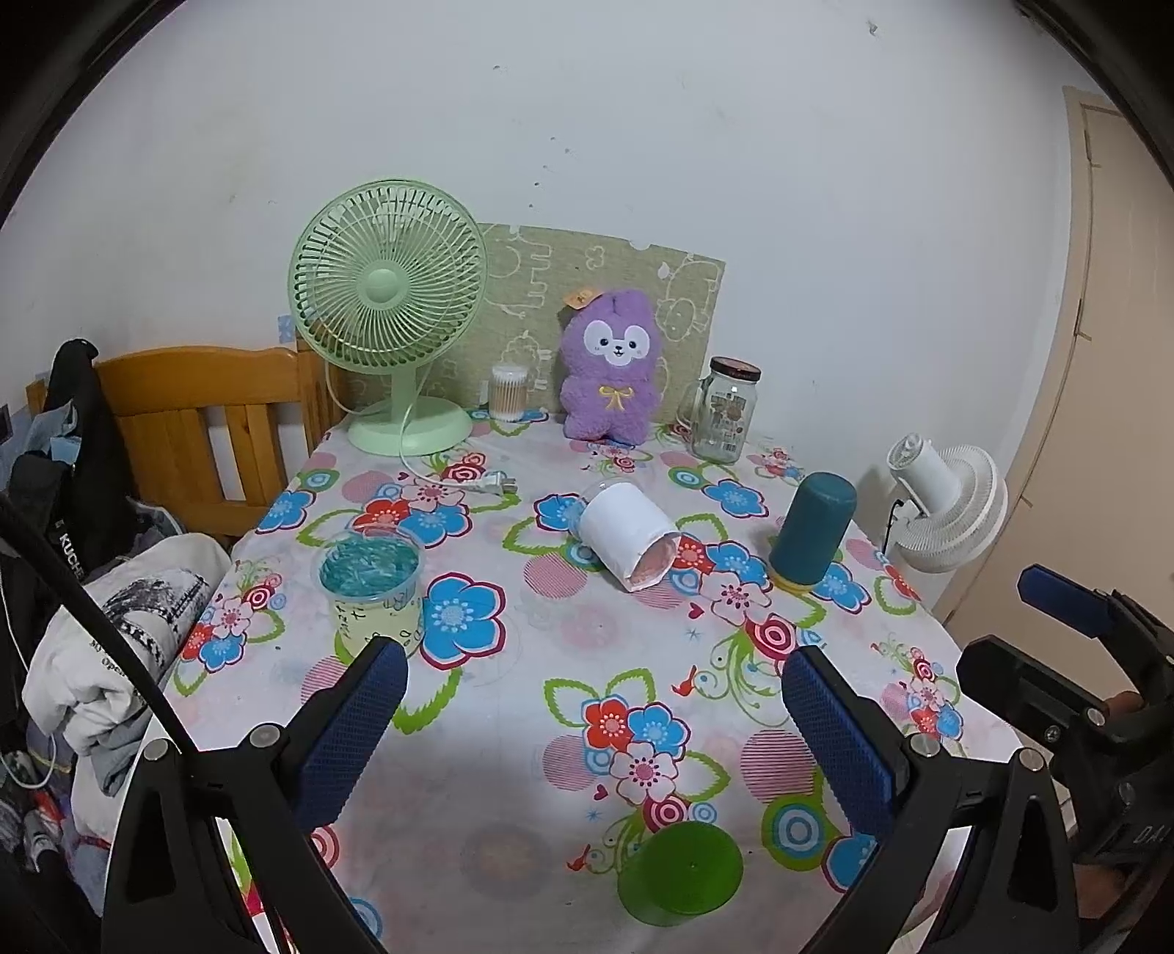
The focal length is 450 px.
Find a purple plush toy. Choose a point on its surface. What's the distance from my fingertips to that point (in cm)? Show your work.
Where the fingertips would meet: at (591, 630), depth ≈ 13.1 cm
Purple plush toy: at (613, 339), depth ≈ 57.7 cm
Ahead = object depth − fingertip depth = 57.7 − 13.1 = 44.6 cm
Right of the fingertips ≈ 3.0 cm
Down from the fingertips ≈ -26.8 cm
Total distance = √(ahead² + right² + down²) = √(44.6² + 3.0² + (-26.8)²) = 52.1 cm
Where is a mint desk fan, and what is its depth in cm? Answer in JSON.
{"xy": [389, 266], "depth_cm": 36.0}
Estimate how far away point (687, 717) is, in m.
0.27
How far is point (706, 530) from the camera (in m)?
0.47
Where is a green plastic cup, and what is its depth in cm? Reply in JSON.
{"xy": [687, 869], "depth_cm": 14.9}
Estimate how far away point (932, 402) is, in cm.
78.2
